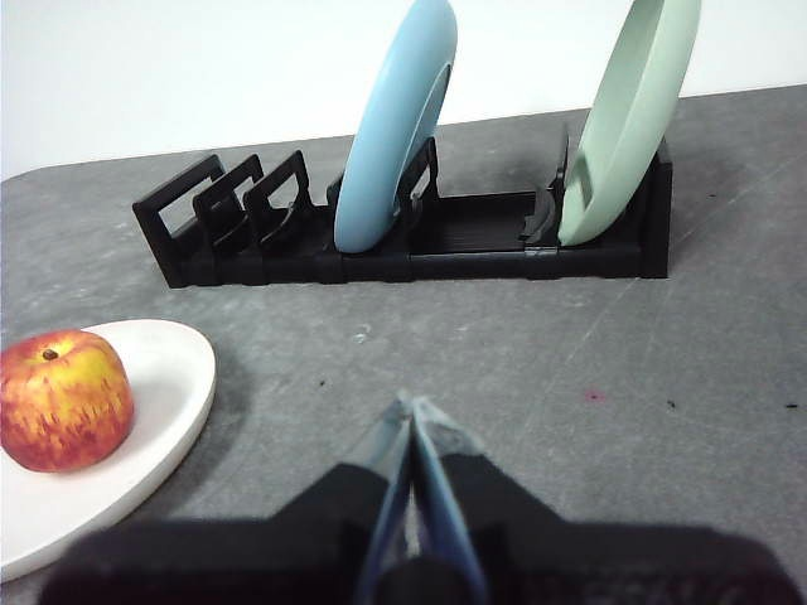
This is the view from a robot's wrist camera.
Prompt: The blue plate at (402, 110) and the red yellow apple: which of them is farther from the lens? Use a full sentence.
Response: Between the blue plate at (402, 110) and the red yellow apple, the object deeper in the scene is the blue plate.

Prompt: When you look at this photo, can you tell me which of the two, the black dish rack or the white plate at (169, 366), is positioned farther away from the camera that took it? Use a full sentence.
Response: Of the pair the black dish rack and the white plate at (169, 366), the one farther out is the black dish rack.

